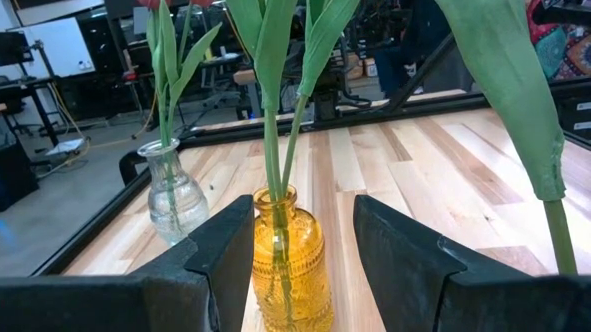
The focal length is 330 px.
In 3D, how far are the fingertips from the yellow vase (centimetres)?
15 cm
What's the vertical misalignment between the gripper heading and the leaf at (329, 25), seen in the wrist cam (centimetres)?
up 6 cm
left or right to line up w/ the leaf at (329, 25)?
right
Is the stem at (556, 217) positioned less than 5 cm from the arm's fingertips? (yes/no)
no
fingertips to the leaf at (329, 25), forward component along the tool axis only (centimetres)?
9 cm
